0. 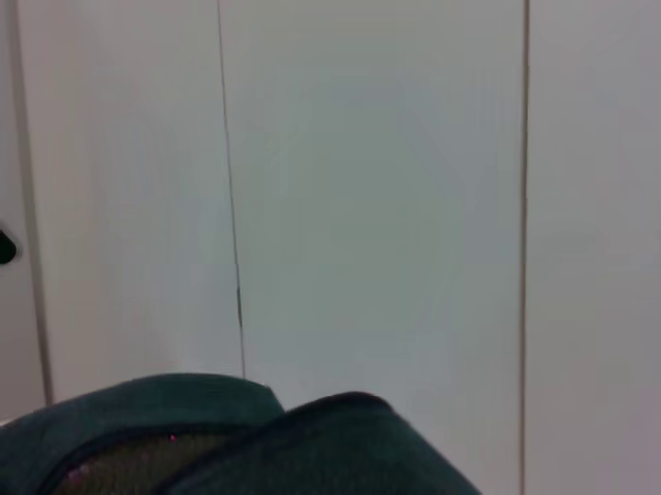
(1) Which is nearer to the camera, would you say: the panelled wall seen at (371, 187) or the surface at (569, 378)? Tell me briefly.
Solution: The surface at (569, 378) is nearer the lens.
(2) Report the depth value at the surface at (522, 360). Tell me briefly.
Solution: The depth is 0.448 m.
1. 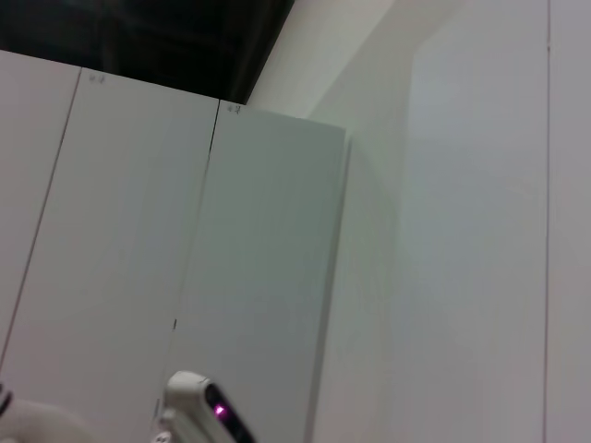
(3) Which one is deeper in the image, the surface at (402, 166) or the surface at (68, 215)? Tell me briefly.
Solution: The surface at (68, 215) is further away.
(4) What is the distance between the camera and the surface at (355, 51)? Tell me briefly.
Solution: Roughly 1.714 m from the viewpoint.
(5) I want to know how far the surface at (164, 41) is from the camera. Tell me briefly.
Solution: It's roughly 4.964 m from the lens.
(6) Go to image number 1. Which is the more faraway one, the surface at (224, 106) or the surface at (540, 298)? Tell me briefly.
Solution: The more distant is the surface at (224, 106).
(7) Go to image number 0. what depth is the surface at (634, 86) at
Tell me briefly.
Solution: Around 0.365 m.
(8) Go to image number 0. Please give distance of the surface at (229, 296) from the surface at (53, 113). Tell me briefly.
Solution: That's roughly 0.631 m.
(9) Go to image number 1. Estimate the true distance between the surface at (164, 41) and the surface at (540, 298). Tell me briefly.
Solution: It's about 4.867 m.
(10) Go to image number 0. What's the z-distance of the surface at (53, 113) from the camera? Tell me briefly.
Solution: I'd estimate 1.123 m.
